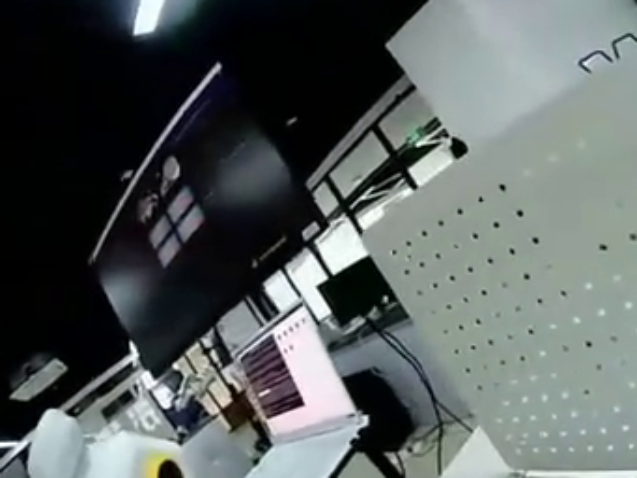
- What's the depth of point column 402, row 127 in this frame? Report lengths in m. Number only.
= 3.96
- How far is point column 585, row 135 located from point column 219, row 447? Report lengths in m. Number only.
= 4.26
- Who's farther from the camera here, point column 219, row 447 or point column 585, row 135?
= point column 219, row 447
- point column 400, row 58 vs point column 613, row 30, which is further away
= point column 400, row 58
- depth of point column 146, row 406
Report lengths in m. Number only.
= 4.92
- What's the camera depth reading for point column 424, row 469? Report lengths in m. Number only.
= 1.96
